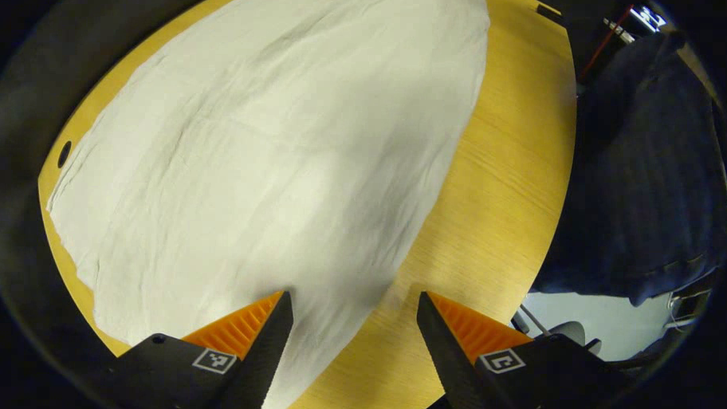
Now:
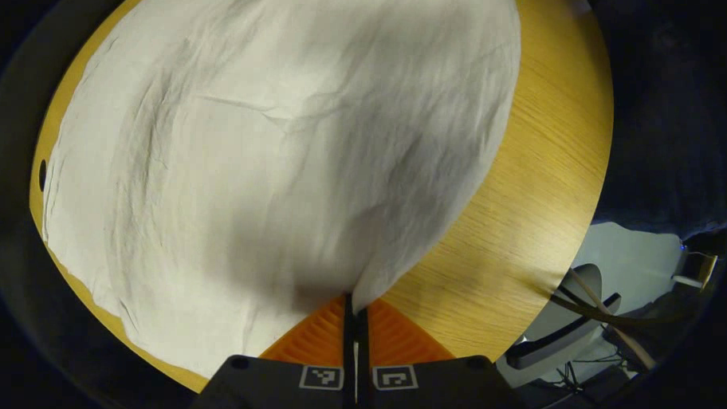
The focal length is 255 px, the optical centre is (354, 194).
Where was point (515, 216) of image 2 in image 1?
[465, 242]
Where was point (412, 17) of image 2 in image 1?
[395, 83]
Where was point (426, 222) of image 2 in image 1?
[384, 239]
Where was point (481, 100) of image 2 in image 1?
[439, 147]
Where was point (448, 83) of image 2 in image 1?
[413, 133]
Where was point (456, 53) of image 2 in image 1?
[424, 111]
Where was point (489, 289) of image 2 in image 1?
hidden
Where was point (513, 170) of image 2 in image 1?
[464, 203]
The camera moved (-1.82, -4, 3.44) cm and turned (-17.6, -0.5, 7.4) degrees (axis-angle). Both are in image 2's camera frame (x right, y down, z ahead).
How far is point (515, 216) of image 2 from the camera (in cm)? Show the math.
Match in image 1: (465, 242)
Lens distortion: too large to triangulate
Depth ≈ 13.9 cm
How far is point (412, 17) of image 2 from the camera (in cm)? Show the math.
Match in image 1: (395, 83)
Lens distortion: too large to triangulate
Depth ≈ 12.5 cm
